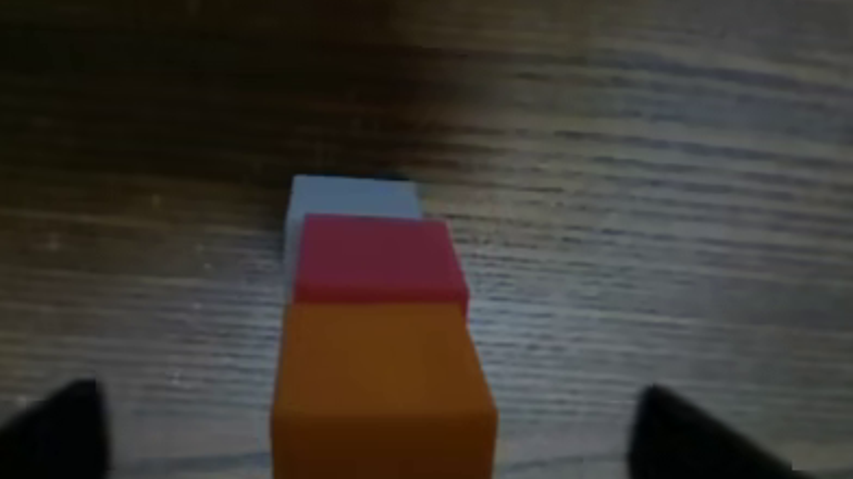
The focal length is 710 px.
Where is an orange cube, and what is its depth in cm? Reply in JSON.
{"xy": [381, 397], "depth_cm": 8.3}
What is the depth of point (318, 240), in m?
0.114
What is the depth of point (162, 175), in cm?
15.0
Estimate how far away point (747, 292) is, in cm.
16.2
